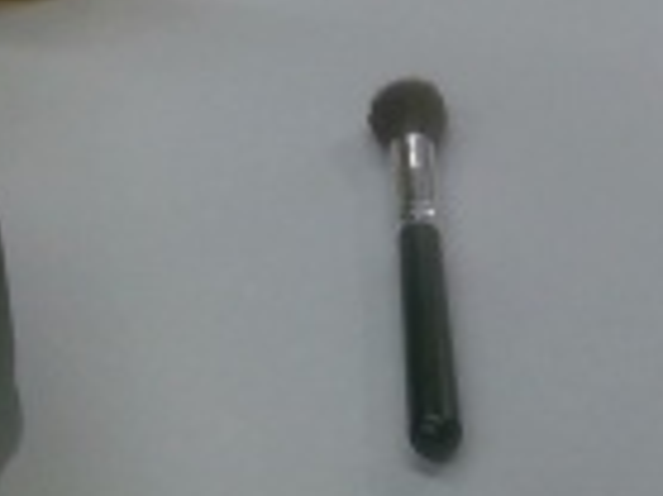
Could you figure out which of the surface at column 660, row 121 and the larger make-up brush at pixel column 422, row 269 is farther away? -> the surface at column 660, row 121
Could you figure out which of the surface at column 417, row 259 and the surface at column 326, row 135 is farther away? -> the surface at column 326, row 135
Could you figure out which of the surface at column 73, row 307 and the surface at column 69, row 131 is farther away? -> the surface at column 69, row 131
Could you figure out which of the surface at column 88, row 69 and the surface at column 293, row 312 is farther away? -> the surface at column 88, row 69
